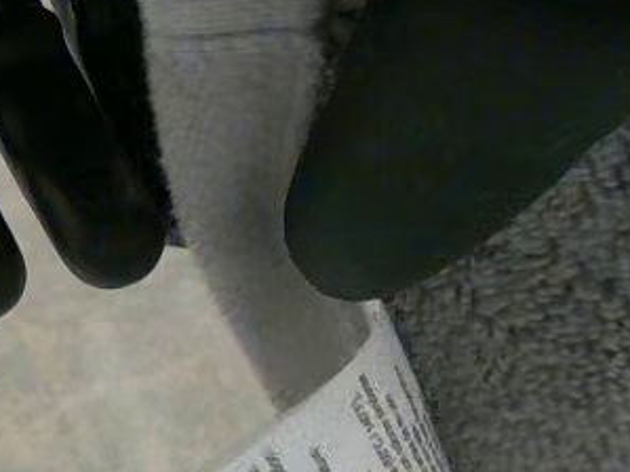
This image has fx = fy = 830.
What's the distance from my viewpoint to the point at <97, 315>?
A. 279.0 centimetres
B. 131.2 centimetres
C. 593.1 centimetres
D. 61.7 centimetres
D
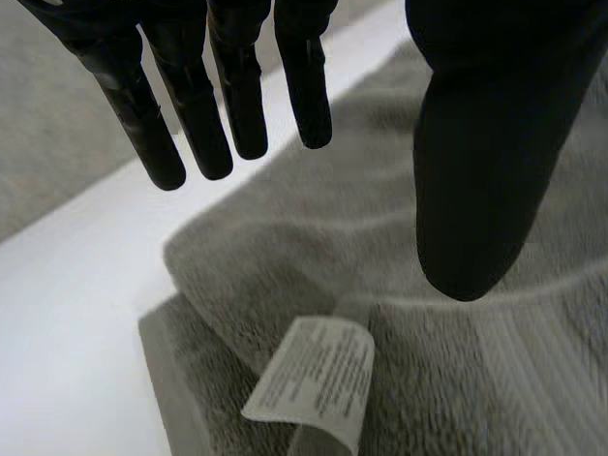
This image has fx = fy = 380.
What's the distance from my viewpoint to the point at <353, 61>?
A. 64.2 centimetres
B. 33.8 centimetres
A
